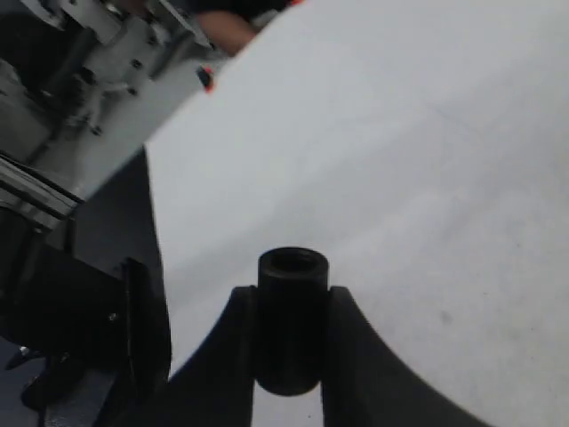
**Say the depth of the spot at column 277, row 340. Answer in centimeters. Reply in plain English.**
Around 10.4 centimeters.

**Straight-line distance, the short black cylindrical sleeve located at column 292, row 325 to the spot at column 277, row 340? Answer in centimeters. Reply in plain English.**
Approximately 0.5 centimeters.

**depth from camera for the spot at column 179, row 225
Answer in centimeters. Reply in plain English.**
48.2 centimeters or so.

